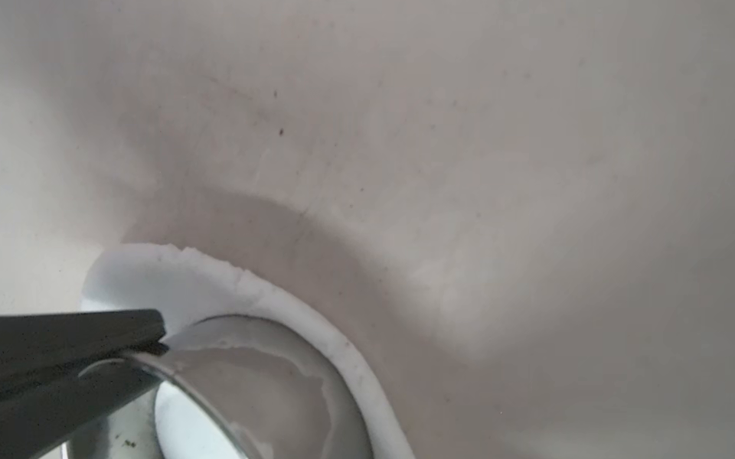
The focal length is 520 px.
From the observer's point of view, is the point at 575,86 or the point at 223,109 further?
the point at 223,109

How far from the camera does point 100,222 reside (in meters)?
0.128

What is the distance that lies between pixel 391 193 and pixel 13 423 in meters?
0.076

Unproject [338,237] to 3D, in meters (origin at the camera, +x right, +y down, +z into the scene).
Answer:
(-0.006, 0.002, 0.101)

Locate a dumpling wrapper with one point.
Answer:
(217, 453)

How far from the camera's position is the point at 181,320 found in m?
0.121

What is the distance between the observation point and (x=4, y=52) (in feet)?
0.420

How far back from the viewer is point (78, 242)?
133mm

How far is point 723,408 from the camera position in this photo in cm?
8.6

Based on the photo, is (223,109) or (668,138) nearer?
(668,138)

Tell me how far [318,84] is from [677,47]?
51 mm

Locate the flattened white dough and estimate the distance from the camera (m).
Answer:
(390,445), 0.109 m

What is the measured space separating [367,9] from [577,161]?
0.039m

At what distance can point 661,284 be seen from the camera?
0.083 metres

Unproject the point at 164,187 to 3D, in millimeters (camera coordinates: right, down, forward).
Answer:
(-49, -9, 116)

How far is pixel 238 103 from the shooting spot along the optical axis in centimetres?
10.3

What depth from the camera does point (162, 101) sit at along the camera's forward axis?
0.363ft

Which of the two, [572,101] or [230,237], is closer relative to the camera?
[572,101]
